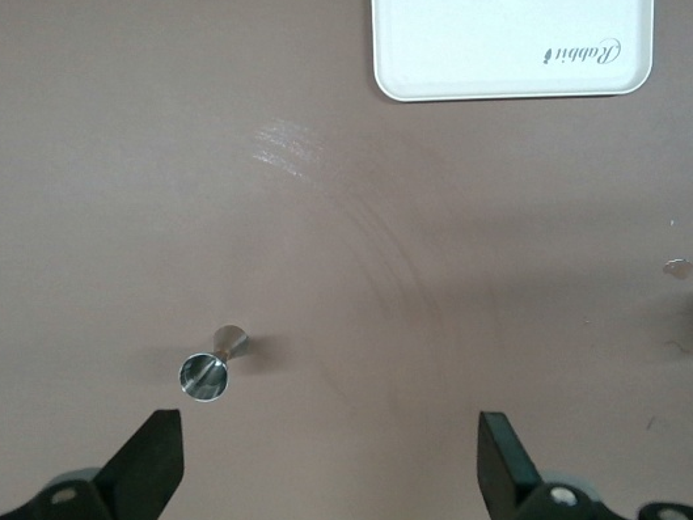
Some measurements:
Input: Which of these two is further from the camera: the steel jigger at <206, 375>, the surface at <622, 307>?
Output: The surface at <622, 307>
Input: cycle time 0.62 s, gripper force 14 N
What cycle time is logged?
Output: The logged cycle time is 0.62 s.
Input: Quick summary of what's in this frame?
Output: A shiny metal double-ended jigger sits on a scuffed beige-grey surface, with part of a white rounded-corner item at the top and two dark gripper fingers at the bottom.
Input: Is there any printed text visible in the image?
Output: Yes, there is the word "Rabbit", seen upside down.
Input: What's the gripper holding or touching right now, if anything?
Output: Nothing, the fingers are open and empty.
